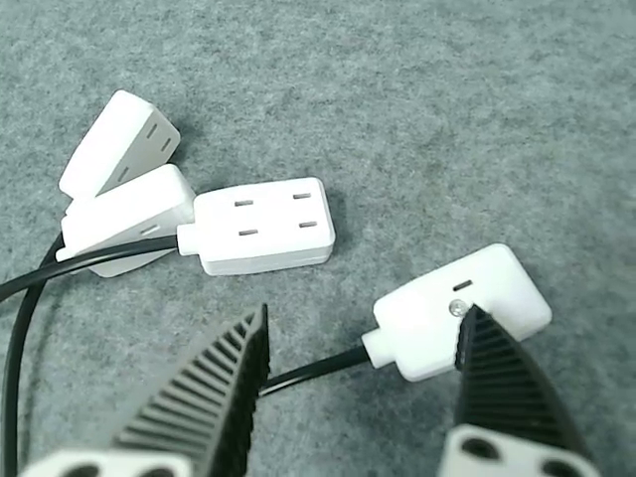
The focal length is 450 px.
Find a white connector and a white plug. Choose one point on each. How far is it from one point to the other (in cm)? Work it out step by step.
White connector: at (131, 139), depth ≈ 18.8 cm
White plug: at (270, 226), depth ≈ 16.8 cm
Difference across the image ≈ 7.0 cm
Depth difference = 18.8 - 16.8 = 2.0 cm
Total distance = √(difference across the image² + depth difference²) = √(7.0² + 2.0²) = 7.3 cm
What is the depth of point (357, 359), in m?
0.158
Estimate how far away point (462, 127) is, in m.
0.199
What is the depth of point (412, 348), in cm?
14.5
